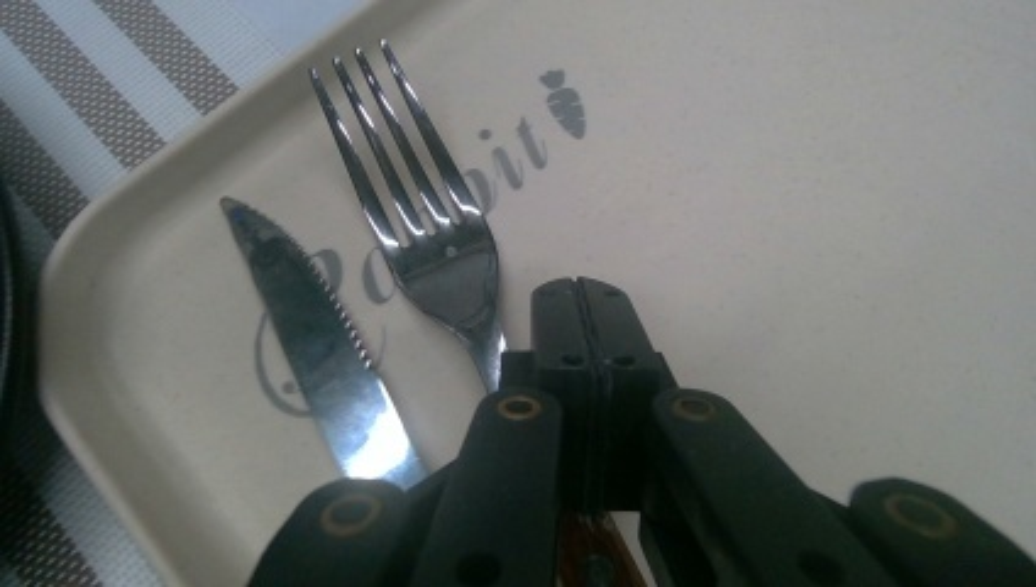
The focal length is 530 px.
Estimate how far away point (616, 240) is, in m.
0.123
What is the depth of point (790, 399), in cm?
11.3
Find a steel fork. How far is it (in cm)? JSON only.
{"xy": [443, 270], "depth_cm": 12.0}
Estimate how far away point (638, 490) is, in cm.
7.7
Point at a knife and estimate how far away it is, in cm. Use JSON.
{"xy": [355, 412], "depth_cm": 11.1}
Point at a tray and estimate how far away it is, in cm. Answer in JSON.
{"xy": [783, 179], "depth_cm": 12.7}
